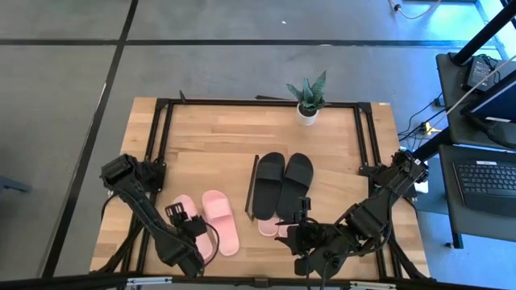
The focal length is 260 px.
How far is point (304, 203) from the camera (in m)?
0.637
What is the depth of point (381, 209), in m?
0.540
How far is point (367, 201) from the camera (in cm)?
54.4
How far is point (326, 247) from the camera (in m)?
0.508
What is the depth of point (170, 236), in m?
0.652
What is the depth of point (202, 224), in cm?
81.8
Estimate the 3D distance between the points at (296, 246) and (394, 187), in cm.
25.5
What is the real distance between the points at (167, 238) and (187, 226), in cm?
14.9
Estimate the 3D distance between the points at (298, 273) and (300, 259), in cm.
3.1
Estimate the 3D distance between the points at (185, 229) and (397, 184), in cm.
59.8
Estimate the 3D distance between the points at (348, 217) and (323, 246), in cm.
8.8
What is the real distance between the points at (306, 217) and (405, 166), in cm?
26.5
